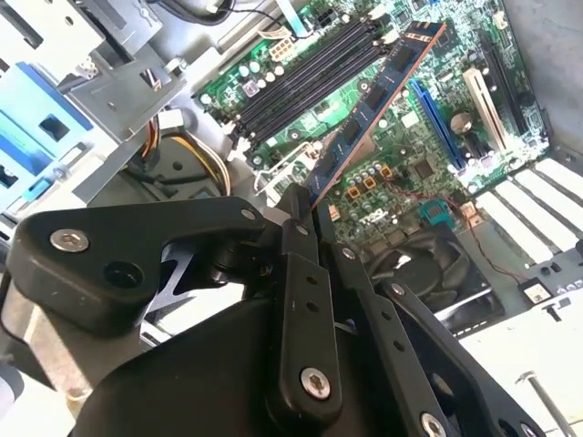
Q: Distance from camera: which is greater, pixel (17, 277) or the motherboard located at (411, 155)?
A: the motherboard located at (411, 155)
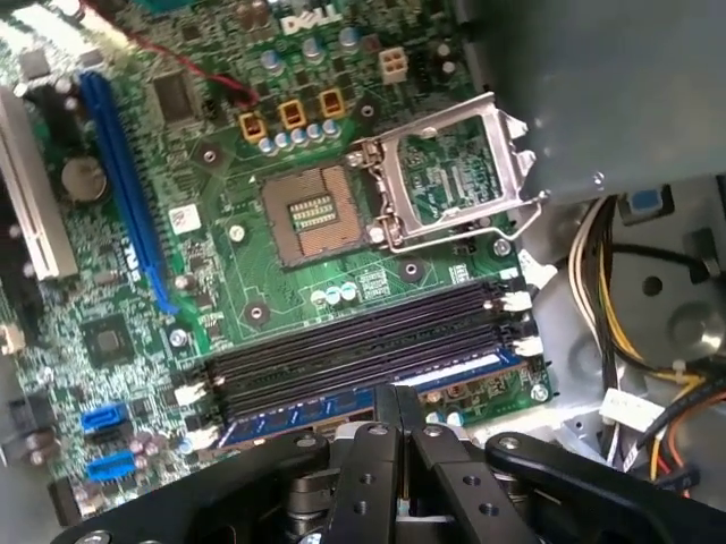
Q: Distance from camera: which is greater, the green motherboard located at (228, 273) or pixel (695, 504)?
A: the green motherboard located at (228, 273)
